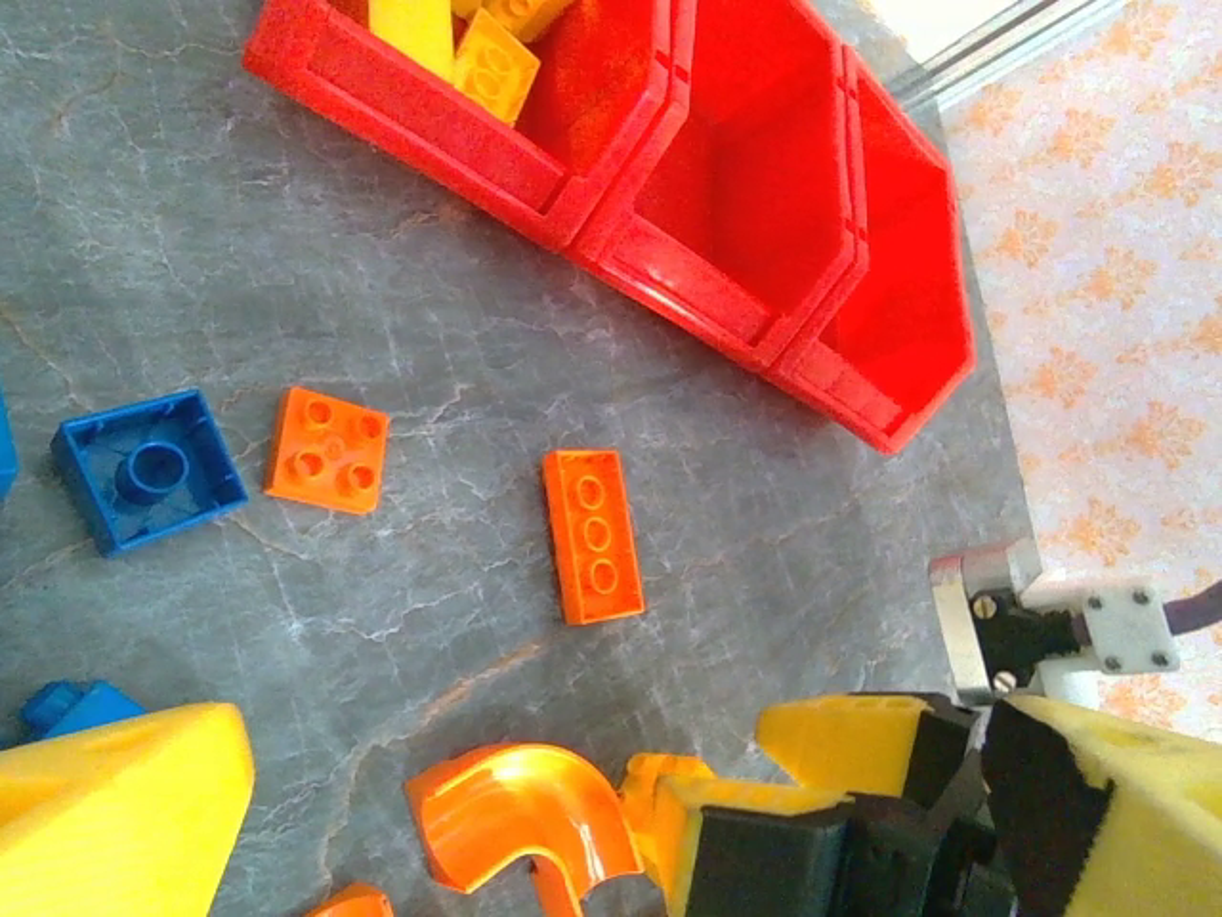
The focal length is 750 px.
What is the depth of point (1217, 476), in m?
0.581
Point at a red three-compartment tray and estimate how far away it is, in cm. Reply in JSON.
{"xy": [707, 151], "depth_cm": 41.6}
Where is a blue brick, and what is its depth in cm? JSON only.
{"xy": [146, 469], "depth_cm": 18.5}
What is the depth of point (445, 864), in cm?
21.9
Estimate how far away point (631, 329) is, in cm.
34.3
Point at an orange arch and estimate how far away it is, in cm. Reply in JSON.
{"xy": [499, 803], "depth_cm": 23.4}
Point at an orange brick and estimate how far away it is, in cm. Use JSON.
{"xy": [583, 482], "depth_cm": 28.5}
